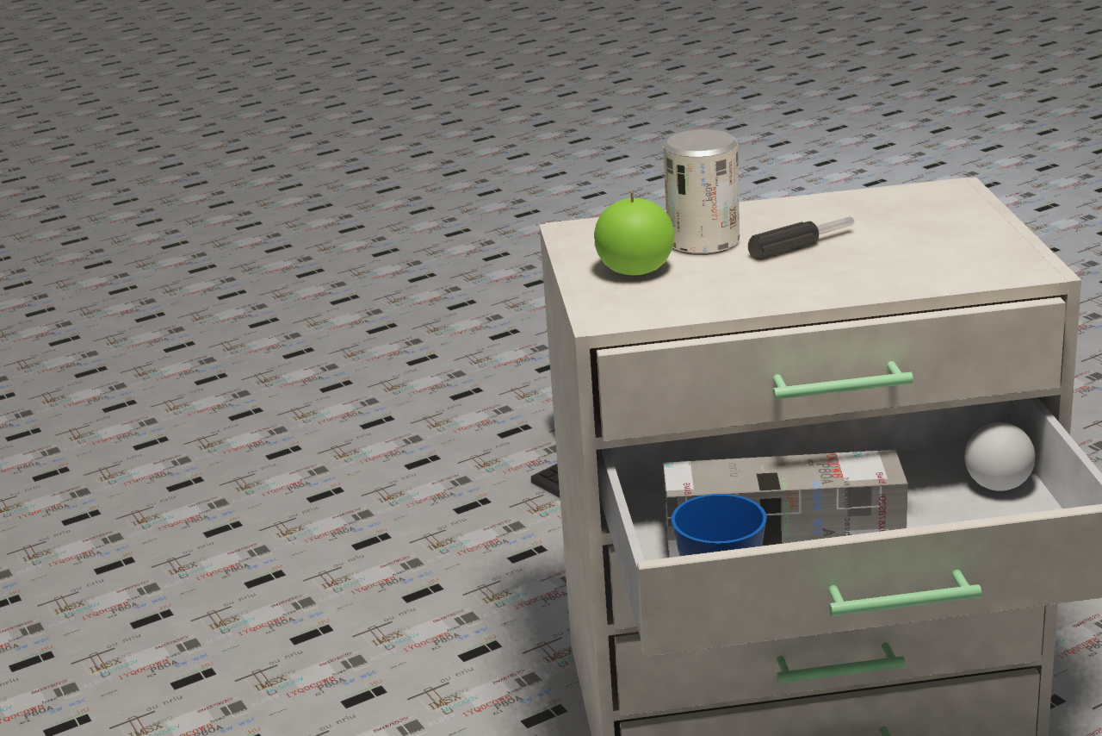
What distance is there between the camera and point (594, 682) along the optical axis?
180.2cm

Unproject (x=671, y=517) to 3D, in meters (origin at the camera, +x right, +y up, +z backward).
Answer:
(0.111, -0.138, -1.598)

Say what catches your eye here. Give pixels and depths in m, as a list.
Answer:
- screwdriver [791, 237]: 1.713 m
- ball [999, 456]: 1.651 m

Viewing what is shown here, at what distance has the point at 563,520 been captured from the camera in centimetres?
197.3

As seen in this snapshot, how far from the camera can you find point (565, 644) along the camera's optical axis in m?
2.082

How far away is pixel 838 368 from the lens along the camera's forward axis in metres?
1.613

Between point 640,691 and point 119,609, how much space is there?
800mm

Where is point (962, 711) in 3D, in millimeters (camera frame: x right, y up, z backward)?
(432, -360, -1807)

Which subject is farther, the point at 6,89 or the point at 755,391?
the point at 6,89

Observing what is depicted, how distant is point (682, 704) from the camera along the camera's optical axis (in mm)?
1760

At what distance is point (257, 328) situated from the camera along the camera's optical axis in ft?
9.775

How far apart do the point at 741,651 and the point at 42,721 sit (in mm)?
843

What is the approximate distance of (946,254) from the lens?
66.66 inches

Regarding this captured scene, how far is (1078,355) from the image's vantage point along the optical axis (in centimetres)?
267.6

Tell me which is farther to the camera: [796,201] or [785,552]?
[796,201]

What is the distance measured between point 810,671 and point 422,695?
50.8cm

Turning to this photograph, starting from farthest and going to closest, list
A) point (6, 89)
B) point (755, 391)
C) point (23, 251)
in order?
point (6, 89) > point (23, 251) > point (755, 391)

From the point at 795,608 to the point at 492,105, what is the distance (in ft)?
8.858
